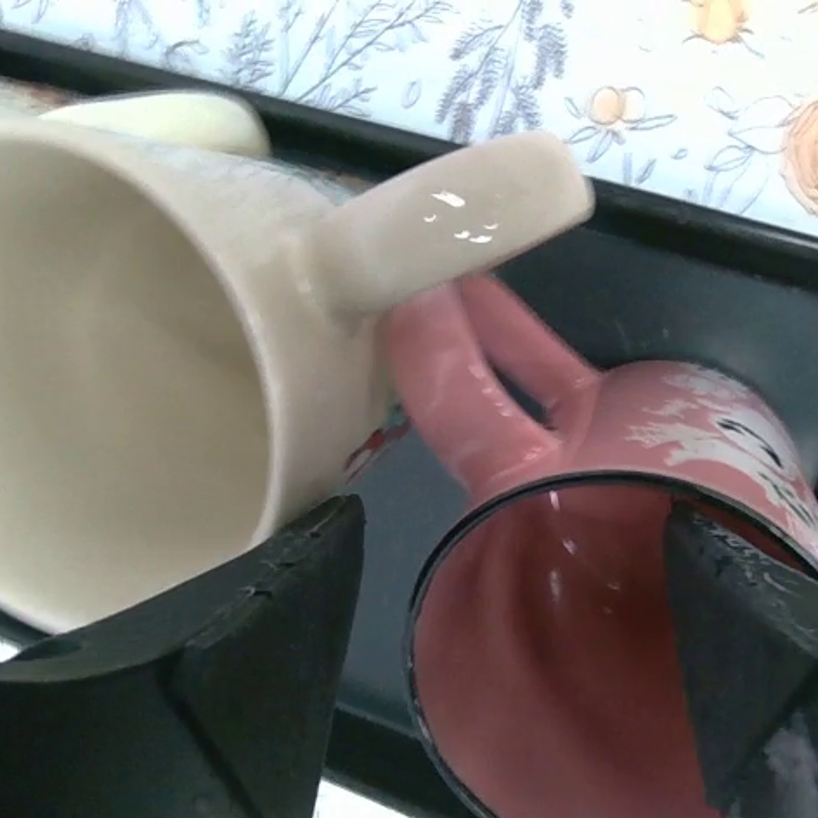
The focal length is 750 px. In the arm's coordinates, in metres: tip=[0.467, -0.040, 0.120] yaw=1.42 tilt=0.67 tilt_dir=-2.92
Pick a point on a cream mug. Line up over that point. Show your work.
Cream mug: at (59, 364)
Going straight down, the gripper lands at: (509, 517)
Error right in the image ≈ -0.101 m
Error up in the image ≈ 0.026 m
Image right, in the arm's axes = (cos(yaw), sin(yaw)) = (cos(1.42), sin(1.42)) = (0.150, 0.989)
Image up, in the arm's axes = (-sin(yaw), cos(yaw)) = (-0.989, 0.150)
Move = error right · image right + error up · image up = -0.101 · (0.150, 0.989) + 0.026 · (-0.989, 0.150) = (-0.041, -0.096) m
Goal = tip + move = (0.467, -0.040) + (-0.041, -0.096) = (0.426, -0.136) m
Length of the move = √((-0.041)² + (-0.096)²) = 0.104 m
Already lined up (within 0.02 m)? 0.104 ≥ 0.02, so no
